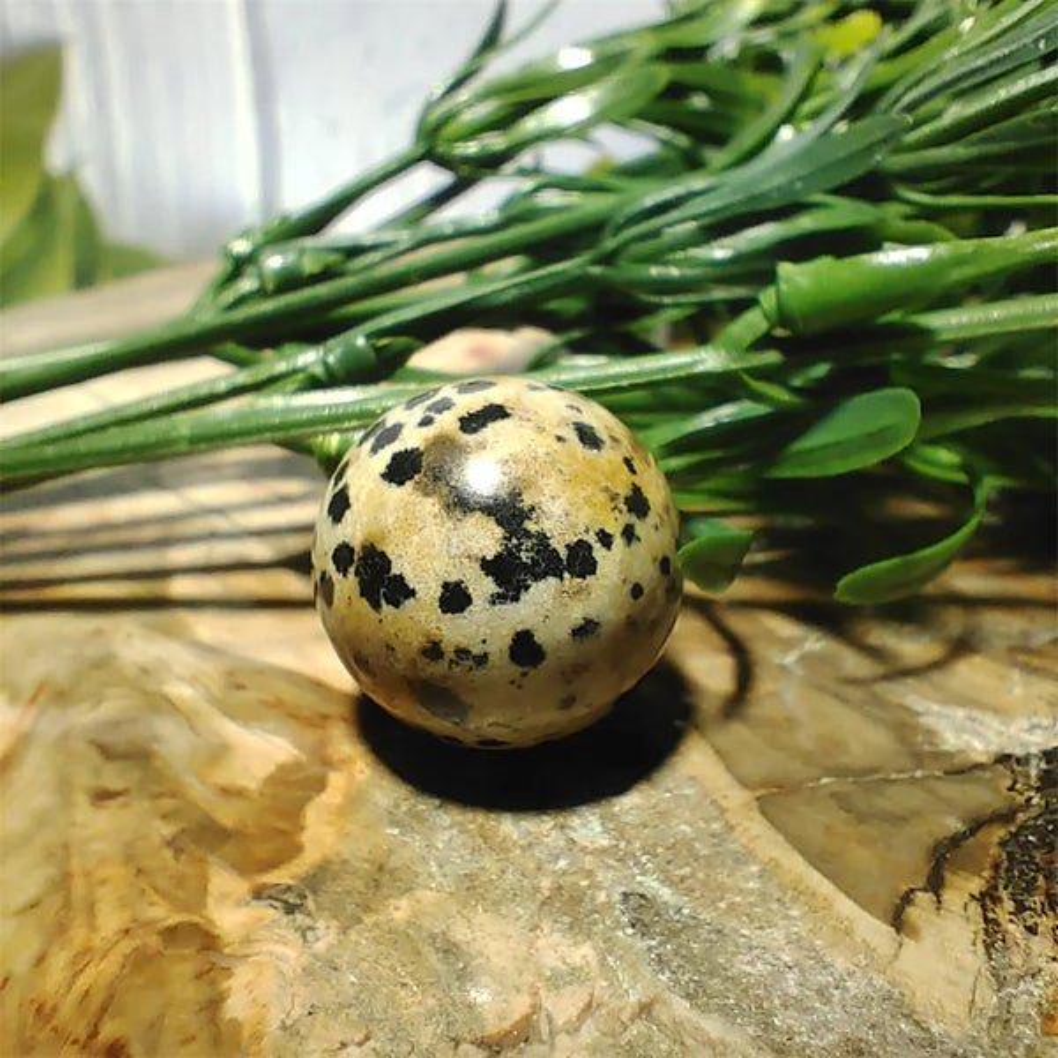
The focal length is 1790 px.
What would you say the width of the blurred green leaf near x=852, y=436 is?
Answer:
My estimate is 5 mm.
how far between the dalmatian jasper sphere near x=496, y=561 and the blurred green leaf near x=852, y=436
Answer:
Estimated: 33 mm.
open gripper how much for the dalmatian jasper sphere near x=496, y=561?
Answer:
It measures about 25 mm.
